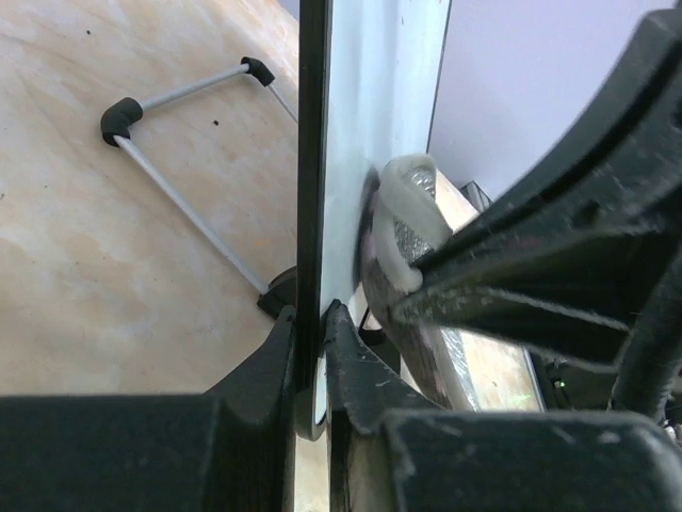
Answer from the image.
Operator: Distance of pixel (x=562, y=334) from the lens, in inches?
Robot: 6.5
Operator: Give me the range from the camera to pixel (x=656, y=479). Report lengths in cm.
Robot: 3.1
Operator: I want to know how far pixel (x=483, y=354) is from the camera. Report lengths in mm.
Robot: 389
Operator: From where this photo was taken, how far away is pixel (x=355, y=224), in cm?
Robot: 15.0
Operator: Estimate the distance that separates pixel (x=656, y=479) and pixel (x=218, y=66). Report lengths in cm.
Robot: 30.5
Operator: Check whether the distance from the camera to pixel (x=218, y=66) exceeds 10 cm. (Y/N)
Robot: Y
